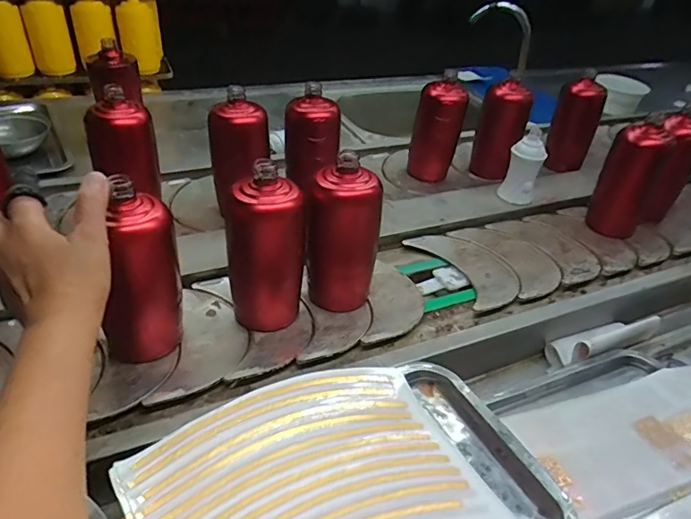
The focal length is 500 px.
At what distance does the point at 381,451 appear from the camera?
1.382ft

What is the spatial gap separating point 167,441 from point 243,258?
20.4 centimetres

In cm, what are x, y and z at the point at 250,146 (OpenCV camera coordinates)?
(-13.2, -15.7, 69.2)

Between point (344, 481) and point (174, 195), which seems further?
point (174, 195)

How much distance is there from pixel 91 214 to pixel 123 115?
0.332 meters

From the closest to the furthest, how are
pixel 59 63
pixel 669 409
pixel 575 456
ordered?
pixel 575 456 < pixel 669 409 < pixel 59 63

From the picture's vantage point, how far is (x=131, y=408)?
46.4 cm

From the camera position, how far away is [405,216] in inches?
29.92

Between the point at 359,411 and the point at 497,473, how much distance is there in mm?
126

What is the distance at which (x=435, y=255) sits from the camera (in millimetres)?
729

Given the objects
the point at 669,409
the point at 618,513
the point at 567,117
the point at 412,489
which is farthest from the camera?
the point at 567,117

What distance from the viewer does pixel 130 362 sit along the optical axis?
0.513 metres

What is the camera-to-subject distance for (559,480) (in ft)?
1.500

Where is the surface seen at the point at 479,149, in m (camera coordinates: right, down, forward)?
(0.282, -0.231, 1.051)

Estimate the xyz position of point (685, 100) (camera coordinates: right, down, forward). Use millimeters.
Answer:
(1204, -563, 1769)

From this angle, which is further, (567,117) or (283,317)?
(567,117)

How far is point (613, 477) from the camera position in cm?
47.1

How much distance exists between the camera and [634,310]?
0.683 metres

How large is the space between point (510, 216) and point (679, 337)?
281 mm

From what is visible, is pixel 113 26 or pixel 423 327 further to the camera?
pixel 113 26

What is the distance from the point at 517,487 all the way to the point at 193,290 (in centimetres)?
41.6

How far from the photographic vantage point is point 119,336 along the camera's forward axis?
0.500m

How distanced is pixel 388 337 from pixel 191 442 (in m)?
0.243
